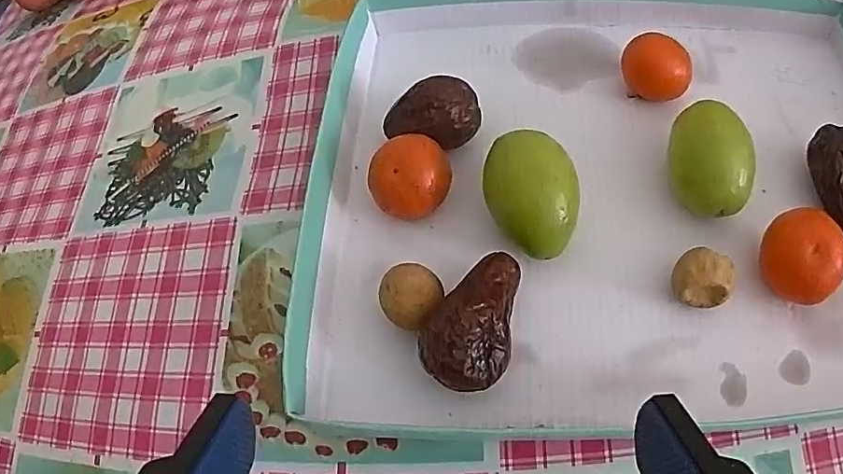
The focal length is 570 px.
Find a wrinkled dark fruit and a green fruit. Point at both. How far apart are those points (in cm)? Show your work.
Wrinkled dark fruit: at (467, 334), depth ≈ 19.6 cm
Green fruit: at (528, 178), depth ≈ 21.9 cm
Gap in the image plane ≈ 6.2 cm
Depth gap = 21.9 - 19.6 = 2.3 cm
Distance = √(gap in the image plane² + depth gap²) = √(6.2² + 2.3²) = 6.6 cm
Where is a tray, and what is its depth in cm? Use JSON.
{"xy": [601, 339], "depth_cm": 21.6}
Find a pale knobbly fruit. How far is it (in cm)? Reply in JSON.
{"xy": [700, 275], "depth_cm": 20.2}
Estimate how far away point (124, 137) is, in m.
0.322
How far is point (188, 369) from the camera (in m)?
0.237
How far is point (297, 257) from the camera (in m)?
0.220
